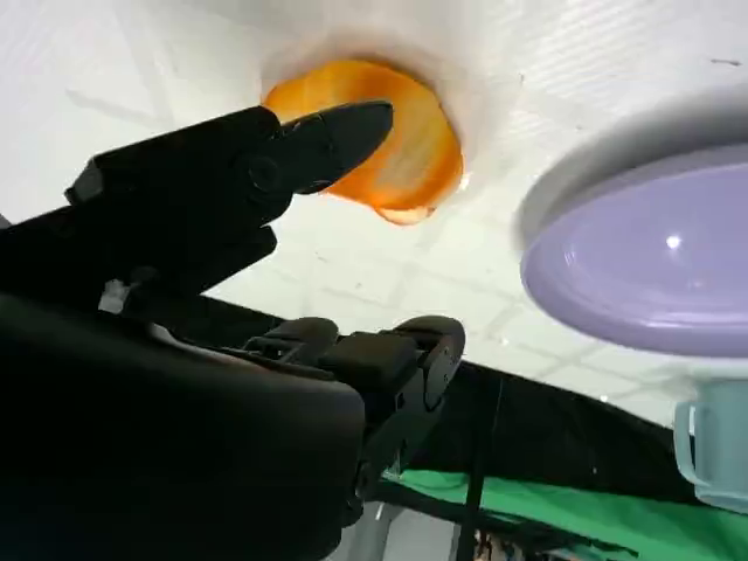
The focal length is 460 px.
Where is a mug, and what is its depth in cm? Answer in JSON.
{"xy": [712, 451], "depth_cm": 37.6}
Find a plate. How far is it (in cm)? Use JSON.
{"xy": [656, 257], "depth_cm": 26.6}
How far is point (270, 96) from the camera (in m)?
0.223
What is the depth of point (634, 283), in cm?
29.1
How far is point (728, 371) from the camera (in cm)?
38.2
